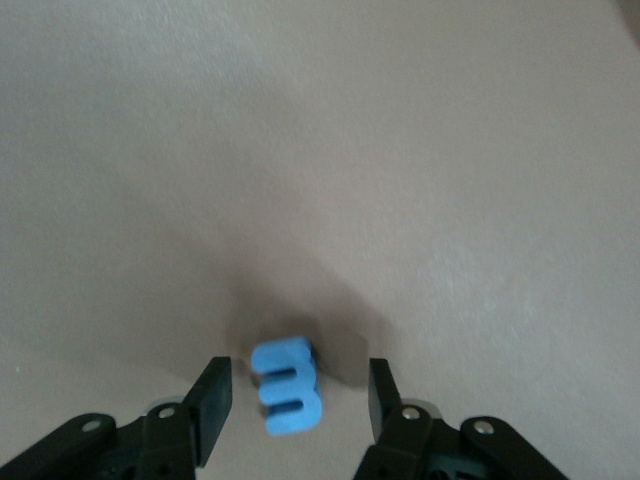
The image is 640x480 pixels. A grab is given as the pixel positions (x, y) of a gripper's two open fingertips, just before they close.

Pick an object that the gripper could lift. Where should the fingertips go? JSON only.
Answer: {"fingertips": [[233, 387], [344, 369]]}

